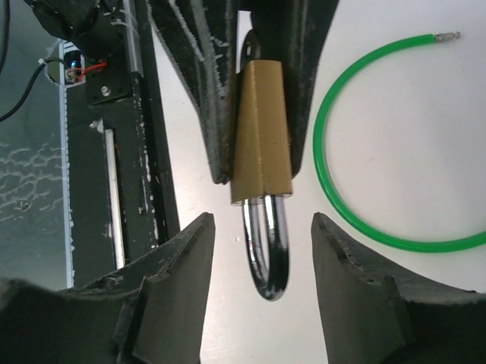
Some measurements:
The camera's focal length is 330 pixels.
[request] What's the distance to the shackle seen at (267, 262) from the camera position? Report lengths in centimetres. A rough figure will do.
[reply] approx. 9 centimetres
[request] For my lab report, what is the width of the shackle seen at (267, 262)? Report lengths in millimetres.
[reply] approx. 12 millimetres
